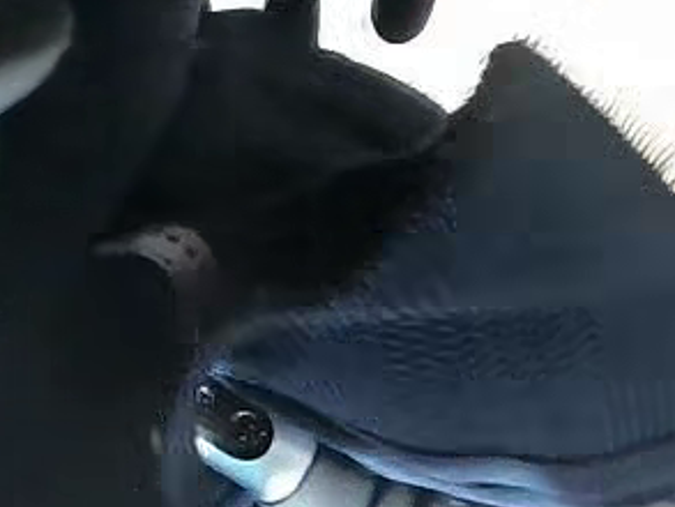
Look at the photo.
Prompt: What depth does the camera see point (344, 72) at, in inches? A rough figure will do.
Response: about 5 in

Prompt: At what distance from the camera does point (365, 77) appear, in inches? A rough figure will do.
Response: about 5 in

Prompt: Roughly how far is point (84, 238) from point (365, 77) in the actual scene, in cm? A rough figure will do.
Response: about 5 cm

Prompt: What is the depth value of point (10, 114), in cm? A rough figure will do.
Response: about 10 cm

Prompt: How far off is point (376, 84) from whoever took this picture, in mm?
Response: about 120 mm

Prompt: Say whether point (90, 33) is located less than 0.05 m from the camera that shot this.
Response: no

